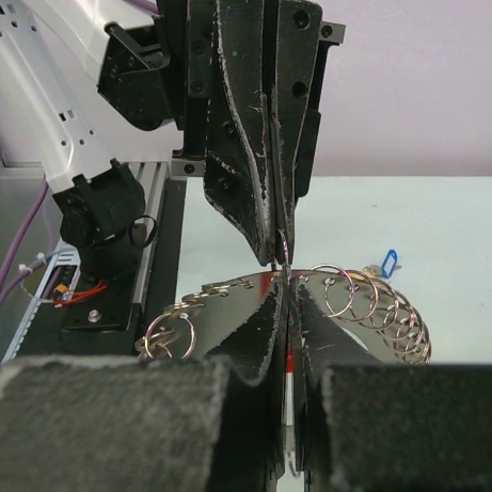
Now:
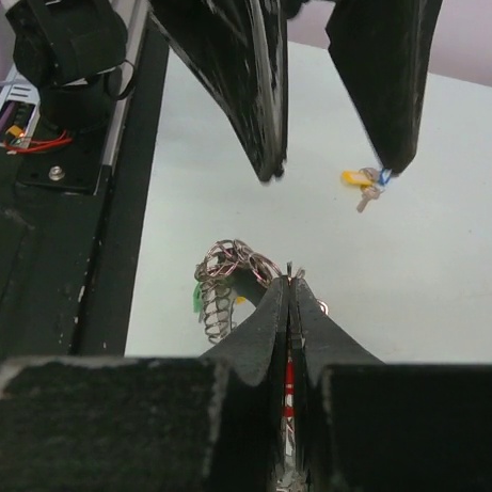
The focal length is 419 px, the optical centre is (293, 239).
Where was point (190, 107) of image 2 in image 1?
[205, 244]
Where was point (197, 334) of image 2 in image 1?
hidden
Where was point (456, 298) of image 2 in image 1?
hidden
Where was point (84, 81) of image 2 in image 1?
[113, 235]
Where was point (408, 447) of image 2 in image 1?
on the gripper
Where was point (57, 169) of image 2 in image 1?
[94, 312]
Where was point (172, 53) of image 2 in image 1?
[187, 205]
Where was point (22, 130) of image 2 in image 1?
[67, 287]
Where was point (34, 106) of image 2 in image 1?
[76, 266]
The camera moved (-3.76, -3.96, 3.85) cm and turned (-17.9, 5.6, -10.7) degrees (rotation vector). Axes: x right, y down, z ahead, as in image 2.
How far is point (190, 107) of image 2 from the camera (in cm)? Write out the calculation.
Same point in image 1: (205, 244)
Lens distortion: small
Without the rotation = (205, 244) rotated by (17.9, -5.6, 10.7) degrees = (169, 86)
Parallax in x = 169 - 190 = -21 px
Pixels from centre = 169 - 293 = -124 px
Depth = (focal length * move right - pixels from centre * move ahead) / parallax = (419 * (-3.76) - (-124) * 3.85) / (-21) = (-1575.44 - (-477.4)) / (-21) = -1098.04 / (-21) = 52.3 cm
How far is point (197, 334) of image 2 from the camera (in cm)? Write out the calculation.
Same point in image 1: hidden, so can't triangulate
Depth by eye ~ 37.6 cm
